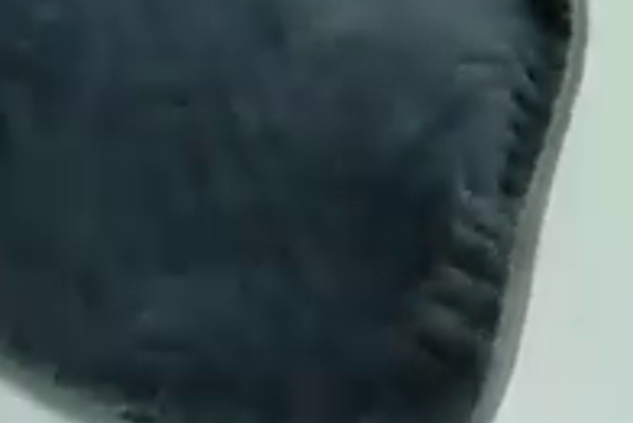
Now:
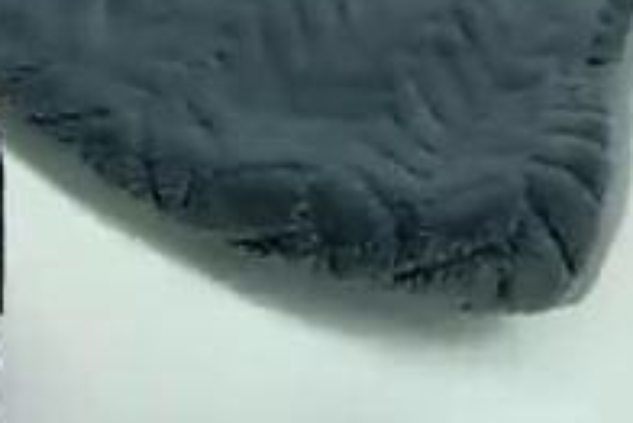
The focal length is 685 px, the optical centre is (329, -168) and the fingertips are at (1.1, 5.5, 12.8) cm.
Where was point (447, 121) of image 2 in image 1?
[335, 268]
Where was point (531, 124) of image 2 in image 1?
[422, 277]
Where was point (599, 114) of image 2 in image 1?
[500, 253]
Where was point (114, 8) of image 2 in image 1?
out of view
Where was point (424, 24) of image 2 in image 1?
[321, 158]
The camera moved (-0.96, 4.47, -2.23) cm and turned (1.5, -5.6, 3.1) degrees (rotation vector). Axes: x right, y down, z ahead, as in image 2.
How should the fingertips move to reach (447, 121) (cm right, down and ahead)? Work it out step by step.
Same point in image 1: (335, 268)
Lens distortion: too large to triangulate
Depth by eye ≈ 18.6 cm
Right of the camera ≈ 3.4 cm
Down from the camera ≈ 8.5 cm
Offset = (right, down, depth) - fingertips = (3.4, 8.5, 18.6) - (1.1, 5.5, 12.8) = (2.3, 3.0, 5.8) cm
Is that point where the fingertips would close? no
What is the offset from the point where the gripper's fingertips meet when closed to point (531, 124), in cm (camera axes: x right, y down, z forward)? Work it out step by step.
Same point in image 1: (422, 277)
Lens distortion: too large to triangulate
Depth by eye ≈ 18.0 cm
Right of the camera ≈ 5.8 cm
Down from the camera ≈ 8.5 cm
Offset = (right, down, depth) - fingertips = (5.8, 8.5, 18.0) - (1.1, 5.5, 12.8) = (4.7, 3.0, 5.2) cm
Is that point where the fingertips would close? no
